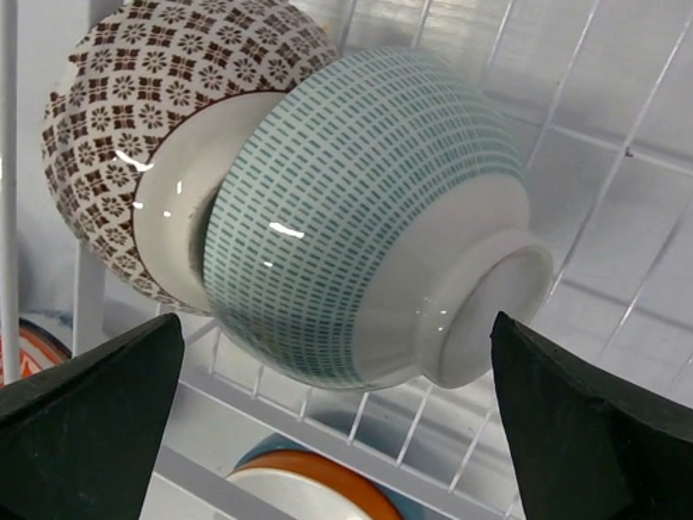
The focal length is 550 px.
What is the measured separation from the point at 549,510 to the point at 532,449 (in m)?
0.01

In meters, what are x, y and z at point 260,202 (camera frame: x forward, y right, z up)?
(0.136, -0.021, 0.014)

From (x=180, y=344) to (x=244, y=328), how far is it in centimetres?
1.8

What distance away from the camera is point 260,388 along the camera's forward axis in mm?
339

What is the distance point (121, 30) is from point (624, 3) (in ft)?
0.58

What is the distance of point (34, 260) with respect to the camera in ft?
1.24

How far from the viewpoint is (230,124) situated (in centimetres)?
14.5

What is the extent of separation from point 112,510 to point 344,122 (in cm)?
9.8

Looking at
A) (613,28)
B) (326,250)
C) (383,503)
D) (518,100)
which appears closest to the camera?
(326,250)

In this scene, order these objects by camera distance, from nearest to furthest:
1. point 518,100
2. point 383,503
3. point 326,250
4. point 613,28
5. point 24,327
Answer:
point 326,250 → point 613,28 → point 518,100 → point 383,503 → point 24,327

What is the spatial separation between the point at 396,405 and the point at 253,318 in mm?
178

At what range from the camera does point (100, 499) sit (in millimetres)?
105

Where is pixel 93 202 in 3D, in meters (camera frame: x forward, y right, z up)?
(0.157, -0.072, 0.016)

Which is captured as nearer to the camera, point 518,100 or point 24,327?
point 518,100

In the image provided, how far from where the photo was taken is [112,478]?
0.362ft

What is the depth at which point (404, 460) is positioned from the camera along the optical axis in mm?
316

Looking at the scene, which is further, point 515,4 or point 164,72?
point 515,4

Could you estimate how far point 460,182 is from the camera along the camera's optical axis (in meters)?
0.14

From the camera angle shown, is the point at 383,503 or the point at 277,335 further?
the point at 383,503

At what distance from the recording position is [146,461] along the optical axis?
127 mm

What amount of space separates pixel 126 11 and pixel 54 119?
3.9 cm

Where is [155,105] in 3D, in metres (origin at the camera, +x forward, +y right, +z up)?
(0.146, -0.050, 0.041)

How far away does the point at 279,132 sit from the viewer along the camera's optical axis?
136 mm
